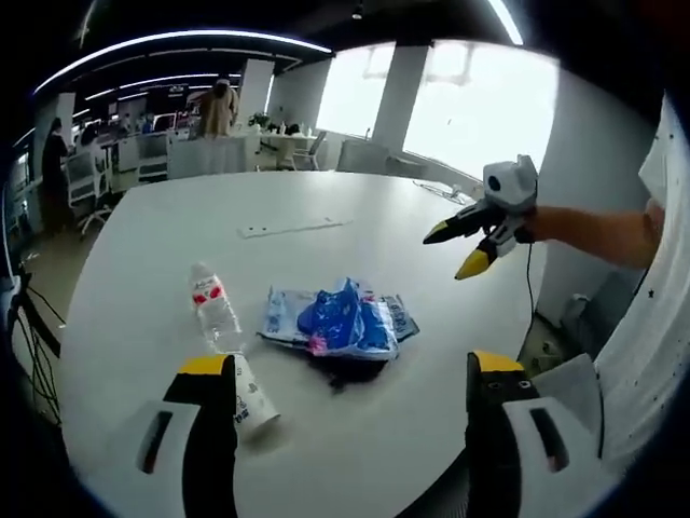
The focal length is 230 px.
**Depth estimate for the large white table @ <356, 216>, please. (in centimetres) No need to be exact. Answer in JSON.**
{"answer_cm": 74}

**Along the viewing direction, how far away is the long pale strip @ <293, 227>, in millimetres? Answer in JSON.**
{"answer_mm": 580}

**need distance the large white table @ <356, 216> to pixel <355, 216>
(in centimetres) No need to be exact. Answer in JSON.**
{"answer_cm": 1}

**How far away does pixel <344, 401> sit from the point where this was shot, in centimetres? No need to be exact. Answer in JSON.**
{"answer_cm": 24}

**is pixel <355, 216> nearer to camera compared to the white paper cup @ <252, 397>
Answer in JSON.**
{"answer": false}

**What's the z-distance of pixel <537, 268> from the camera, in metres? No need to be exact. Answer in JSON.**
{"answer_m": 0.78}

